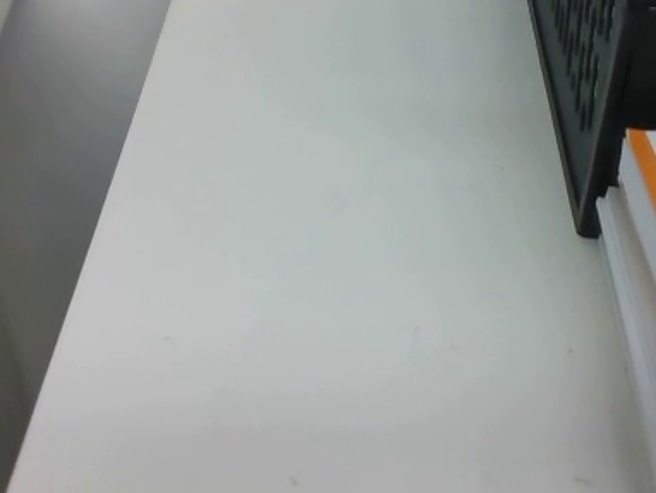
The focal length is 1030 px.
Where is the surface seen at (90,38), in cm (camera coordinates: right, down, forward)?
(-14.4, -12.7, 64.4)

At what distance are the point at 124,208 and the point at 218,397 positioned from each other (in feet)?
0.335

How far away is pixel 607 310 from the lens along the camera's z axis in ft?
1.202

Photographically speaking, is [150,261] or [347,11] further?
[347,11]

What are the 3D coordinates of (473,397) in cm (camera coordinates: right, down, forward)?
(4.7, 4.9, 33.6)

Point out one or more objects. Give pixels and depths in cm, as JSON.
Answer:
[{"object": "counter", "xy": [328, 301], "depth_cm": 36.7}]

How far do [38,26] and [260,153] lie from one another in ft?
0.891

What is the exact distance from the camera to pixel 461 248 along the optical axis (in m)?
0.390

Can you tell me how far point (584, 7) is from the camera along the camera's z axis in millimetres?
398

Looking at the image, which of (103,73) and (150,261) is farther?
(103,73)

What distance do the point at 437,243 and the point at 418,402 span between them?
0.078m

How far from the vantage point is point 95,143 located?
2.291 ft

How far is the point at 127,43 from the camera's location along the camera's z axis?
0.646 meters

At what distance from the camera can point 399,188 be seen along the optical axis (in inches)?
16.38

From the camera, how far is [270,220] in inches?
15.70

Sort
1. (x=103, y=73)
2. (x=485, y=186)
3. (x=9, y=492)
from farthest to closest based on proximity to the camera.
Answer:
1. (x=103, y=73)
2. (x=485, y=186)
3. (x=9, y=492)

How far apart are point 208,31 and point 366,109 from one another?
0.316ft

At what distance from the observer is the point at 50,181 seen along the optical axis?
72.0 cm
